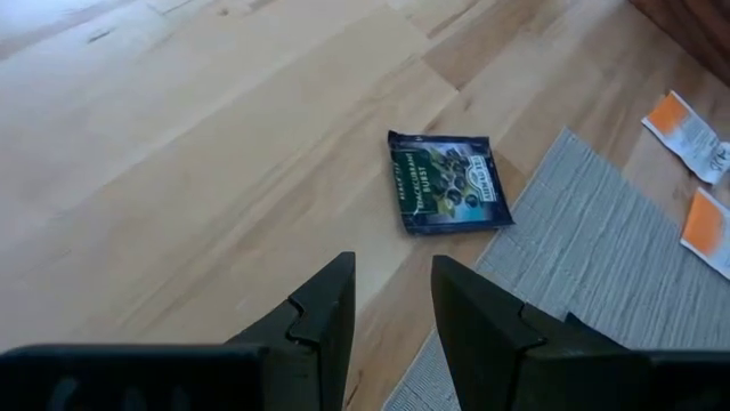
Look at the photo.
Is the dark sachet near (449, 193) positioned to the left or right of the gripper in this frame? right
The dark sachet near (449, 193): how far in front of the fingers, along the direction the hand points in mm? 118 mm
